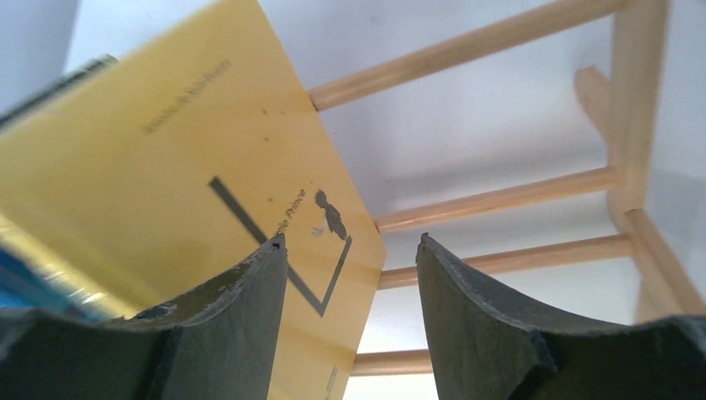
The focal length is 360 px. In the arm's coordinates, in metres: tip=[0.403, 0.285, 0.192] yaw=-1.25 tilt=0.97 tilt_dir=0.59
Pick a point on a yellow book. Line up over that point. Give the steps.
Yellow book: at (166, 167)
Going straight down, the gripper lands at: (427, 224)
Error right in the picture ≈ -0.063 m
Error up in the picture ≈ 0.029 m
Picture right, in the arm's axes = (cos(yaw), sin(yaw)) = (cos(-1.25), sin(-1.25)) = (0.315, -0.949)
Picture up, in the arm's axes = (-sin(yaw), cos(yaw)) = (0.949, 0.315)
Move = error right × picture right + error up × picture up = -0.063 × (0.315, -0.949) + 0.029 × (0.949, 0.315) = (0.008, 0.069) m
Goal = tip + move = (0.403, 0.285) + (0.008, 0.069) = (0.411, 0.354) m
Distance to move = √(0.008² + 0.069²) = 0.069 m
Lined up already (within 0.02 m)? 0.069 ≥ 0.02, so no
